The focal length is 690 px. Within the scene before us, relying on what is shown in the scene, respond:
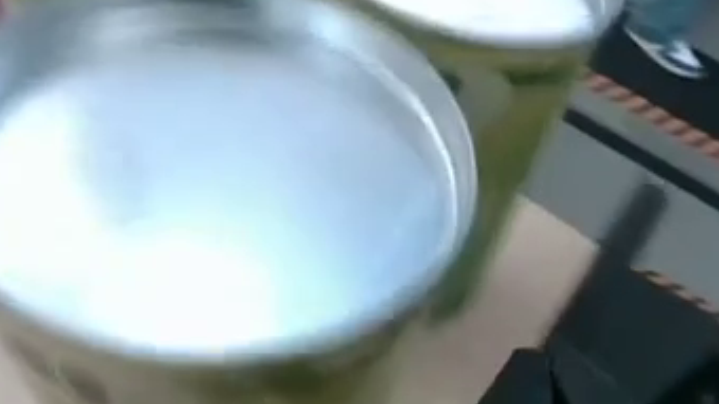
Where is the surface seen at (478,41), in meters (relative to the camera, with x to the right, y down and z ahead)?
(0.022, -0.029, 0.125)

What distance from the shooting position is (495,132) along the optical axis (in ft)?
0.47

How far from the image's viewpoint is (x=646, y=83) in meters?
1.96

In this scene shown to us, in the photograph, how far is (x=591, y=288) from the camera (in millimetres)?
194

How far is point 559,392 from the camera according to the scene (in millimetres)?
82

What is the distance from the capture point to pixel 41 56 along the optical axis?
116 millimetres

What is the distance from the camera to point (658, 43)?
210.9cm

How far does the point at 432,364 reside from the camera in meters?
0.18

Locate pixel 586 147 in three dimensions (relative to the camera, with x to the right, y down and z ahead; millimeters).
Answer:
(584, -142, 1708)

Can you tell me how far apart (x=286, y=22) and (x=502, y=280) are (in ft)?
0.36

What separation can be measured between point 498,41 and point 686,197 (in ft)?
5.64

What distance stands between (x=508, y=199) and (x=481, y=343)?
0.156 ft

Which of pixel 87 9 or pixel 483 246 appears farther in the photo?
pixel 483 246

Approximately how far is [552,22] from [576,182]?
155.7 cm

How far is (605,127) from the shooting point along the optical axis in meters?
1.78

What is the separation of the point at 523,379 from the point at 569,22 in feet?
0.26

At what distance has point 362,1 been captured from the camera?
128 millimetres

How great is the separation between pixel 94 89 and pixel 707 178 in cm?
186.8

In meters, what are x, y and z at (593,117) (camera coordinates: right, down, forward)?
(0.633, -0.230, 1.804)
